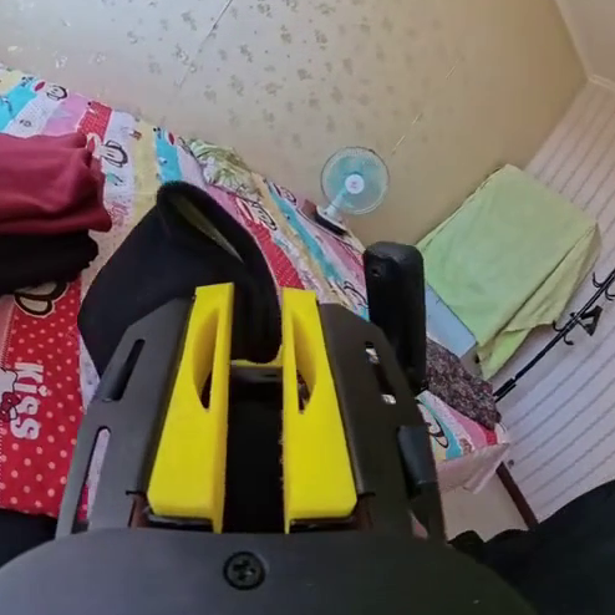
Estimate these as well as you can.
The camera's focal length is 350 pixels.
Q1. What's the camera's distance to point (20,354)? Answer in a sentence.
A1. The z-distance from the camera to point (20,354) is 35.9 centimeters.

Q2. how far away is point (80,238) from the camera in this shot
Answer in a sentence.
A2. In this image, the depth of point (80,238) is roughly 48.3 centimeters.

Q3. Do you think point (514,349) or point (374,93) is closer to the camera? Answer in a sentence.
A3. For point (514,349) versus point (374,93), closer to the camera is point (374,93).

